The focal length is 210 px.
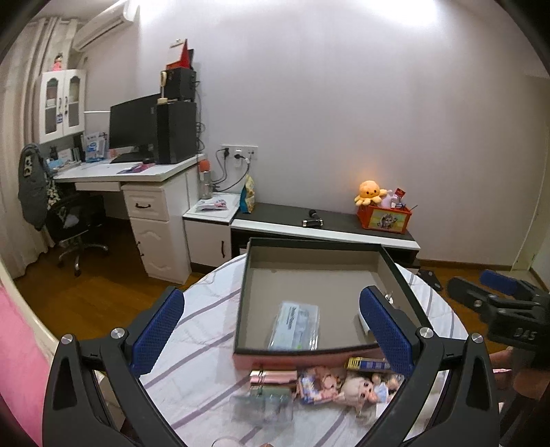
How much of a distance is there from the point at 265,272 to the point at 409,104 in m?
1.447

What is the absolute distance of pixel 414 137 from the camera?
1.111 meters

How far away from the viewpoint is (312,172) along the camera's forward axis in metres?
1.345

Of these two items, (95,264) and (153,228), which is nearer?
(153,228)

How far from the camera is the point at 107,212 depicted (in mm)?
1764

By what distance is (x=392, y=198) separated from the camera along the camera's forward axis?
1.178 metres

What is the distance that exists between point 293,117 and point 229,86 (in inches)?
18.53

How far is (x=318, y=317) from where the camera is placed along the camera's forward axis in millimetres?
276

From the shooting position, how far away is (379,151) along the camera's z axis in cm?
121.1

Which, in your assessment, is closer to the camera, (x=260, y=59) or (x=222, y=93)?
(x=260, y=59)

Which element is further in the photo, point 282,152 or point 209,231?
point 282,152

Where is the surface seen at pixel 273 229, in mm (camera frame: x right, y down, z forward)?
(20, 15, 1164)

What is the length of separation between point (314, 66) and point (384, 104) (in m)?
0.505

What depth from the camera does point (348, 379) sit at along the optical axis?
19.8cm

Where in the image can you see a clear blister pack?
(261,407)

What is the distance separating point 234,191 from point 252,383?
4.481ft

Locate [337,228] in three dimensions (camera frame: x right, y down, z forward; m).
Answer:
(0.399, 0.013, 1.216)

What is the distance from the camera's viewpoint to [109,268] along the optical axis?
1.260 metres
